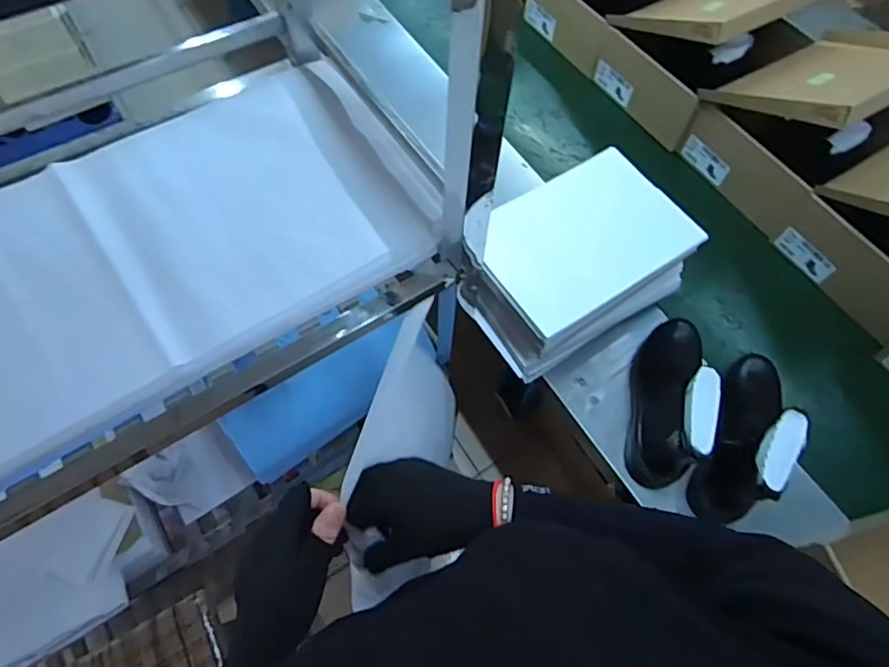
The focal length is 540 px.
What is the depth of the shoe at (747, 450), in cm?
71.1
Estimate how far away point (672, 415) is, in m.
0.69
